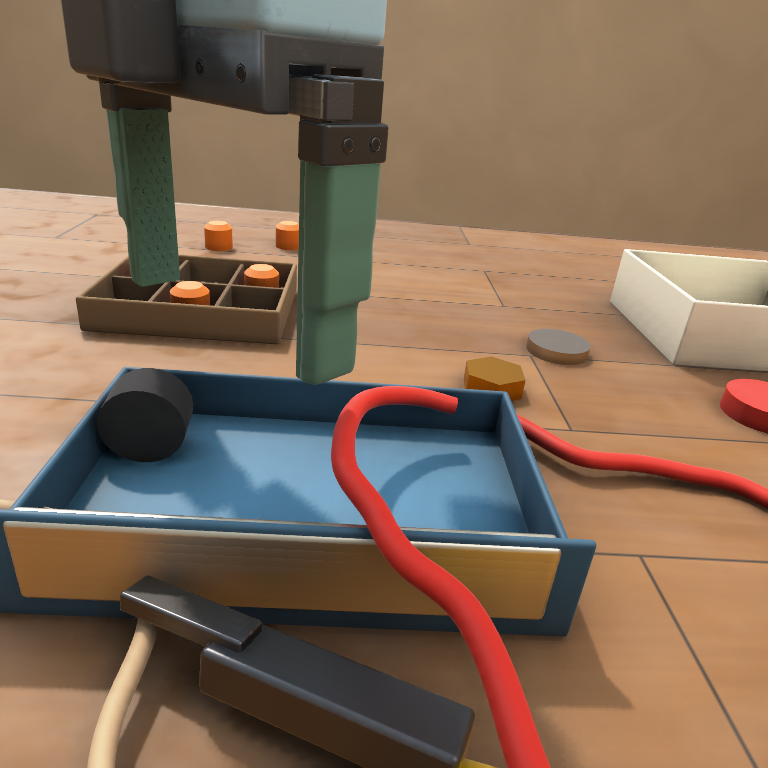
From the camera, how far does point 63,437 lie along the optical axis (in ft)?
0.887

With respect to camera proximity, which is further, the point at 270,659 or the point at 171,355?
the point at 171,355

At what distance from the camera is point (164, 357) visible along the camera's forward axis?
34.7 centimetres

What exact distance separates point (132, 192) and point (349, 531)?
0.179 m

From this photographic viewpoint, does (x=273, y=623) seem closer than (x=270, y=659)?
No

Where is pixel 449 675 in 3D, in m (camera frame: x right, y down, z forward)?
(0.019, 0.087, 0.181)

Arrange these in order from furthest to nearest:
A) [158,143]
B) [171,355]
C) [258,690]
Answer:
[171,355] → [158,143] → [258,690]

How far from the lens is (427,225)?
692 mm

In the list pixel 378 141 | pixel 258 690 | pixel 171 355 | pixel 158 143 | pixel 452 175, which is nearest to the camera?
pixel 258 690

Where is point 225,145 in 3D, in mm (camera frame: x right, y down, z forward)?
(-671, -1010, 2577)

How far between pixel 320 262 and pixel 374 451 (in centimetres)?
11.2

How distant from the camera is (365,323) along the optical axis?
41.8 centimetres

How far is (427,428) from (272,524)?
0.134 metres

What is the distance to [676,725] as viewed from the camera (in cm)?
17.3

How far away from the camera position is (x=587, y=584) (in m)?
0.219

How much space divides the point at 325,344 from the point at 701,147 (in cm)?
296.5

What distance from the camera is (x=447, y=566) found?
0.179 meters

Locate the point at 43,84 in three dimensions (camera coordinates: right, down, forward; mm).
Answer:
(-1374, -1209, 2455)

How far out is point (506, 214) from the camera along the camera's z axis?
2738mm

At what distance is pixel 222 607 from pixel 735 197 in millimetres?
3155

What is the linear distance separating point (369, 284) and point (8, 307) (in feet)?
0.992

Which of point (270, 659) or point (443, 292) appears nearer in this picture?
point (270, 659)

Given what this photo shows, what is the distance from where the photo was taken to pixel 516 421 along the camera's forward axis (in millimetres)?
266
